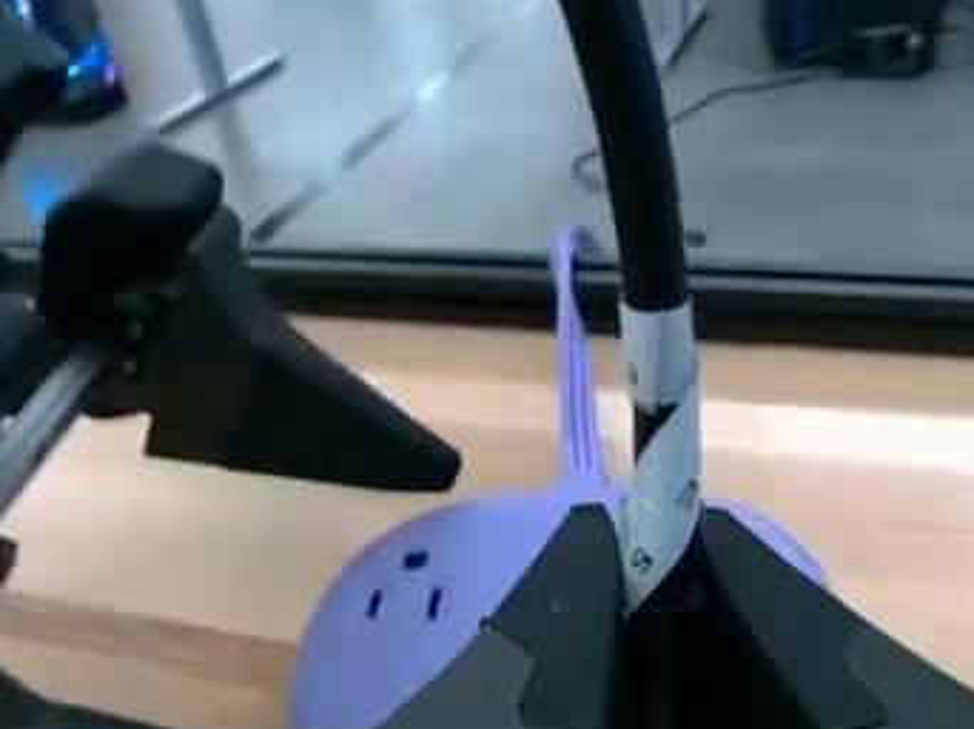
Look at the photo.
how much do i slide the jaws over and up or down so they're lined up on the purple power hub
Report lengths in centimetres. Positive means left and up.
4.2, -4.9
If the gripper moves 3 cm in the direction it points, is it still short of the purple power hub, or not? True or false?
True.
